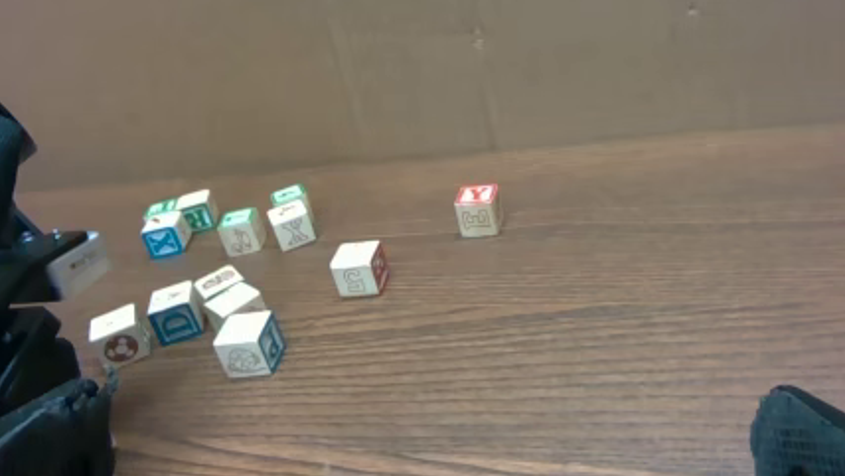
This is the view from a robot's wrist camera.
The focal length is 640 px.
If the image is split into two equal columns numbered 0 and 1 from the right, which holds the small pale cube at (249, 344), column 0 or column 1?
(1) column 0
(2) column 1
2
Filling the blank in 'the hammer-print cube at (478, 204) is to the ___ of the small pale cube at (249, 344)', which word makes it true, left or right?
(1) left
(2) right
2
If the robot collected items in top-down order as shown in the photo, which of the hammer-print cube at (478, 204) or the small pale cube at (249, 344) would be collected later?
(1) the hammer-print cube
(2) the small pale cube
2
